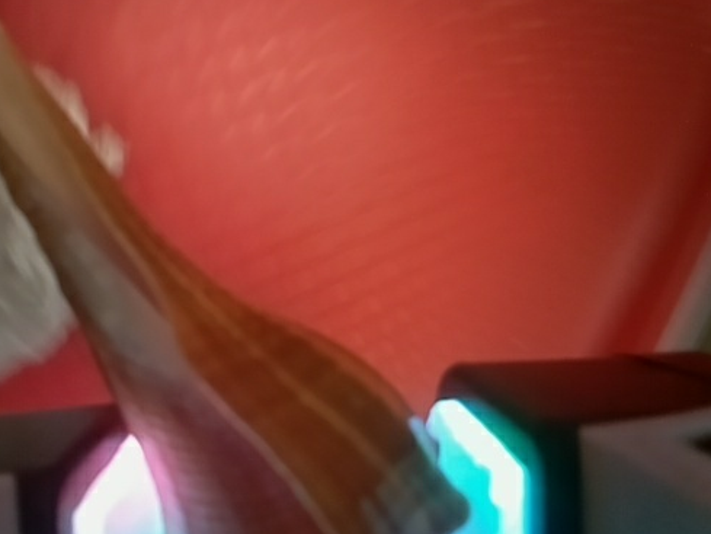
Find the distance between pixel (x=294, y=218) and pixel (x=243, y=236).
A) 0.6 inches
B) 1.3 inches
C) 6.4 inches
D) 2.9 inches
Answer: A)
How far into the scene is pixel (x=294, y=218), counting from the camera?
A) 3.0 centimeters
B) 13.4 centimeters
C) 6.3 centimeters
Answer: B)
